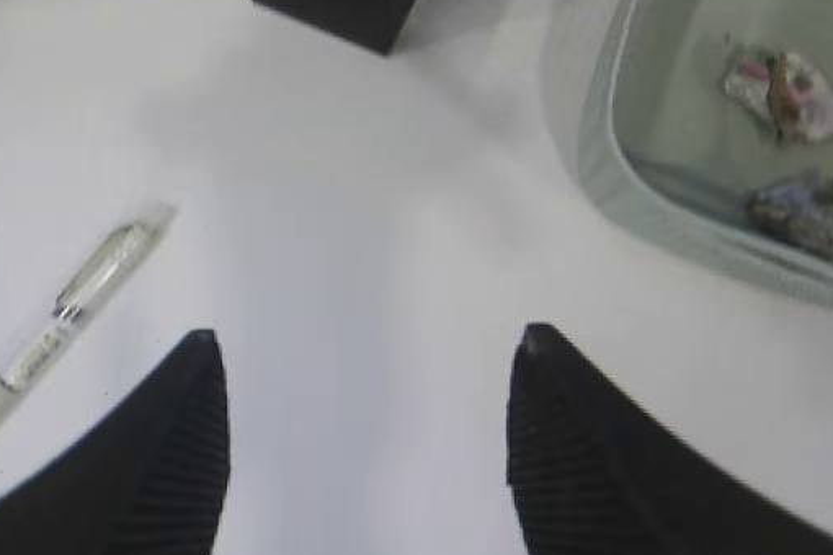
**Question:** Determine whether the pen near (44, 350) is positioned to the right of the gripper in the frame. Write 1 for yes and 0 for no.
**Answer:** 0

**Question:** Given the gripper's current pointing direction, how far ahead of the fingertips is the pen near (44, 350)?
**Answer:** 7.0 inches

